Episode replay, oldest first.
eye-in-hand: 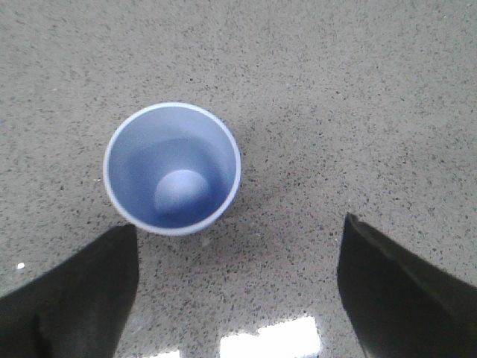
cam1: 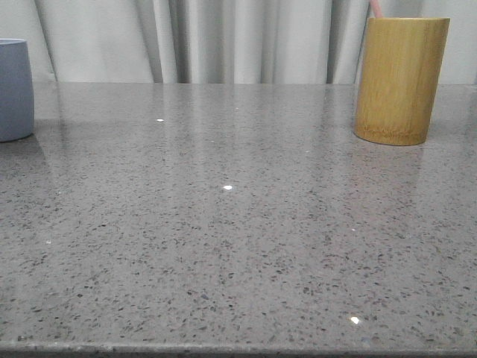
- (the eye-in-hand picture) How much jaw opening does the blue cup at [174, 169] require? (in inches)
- approx. 3.1 inches
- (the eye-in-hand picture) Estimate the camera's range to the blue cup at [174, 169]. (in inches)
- approx. 12.2 inches
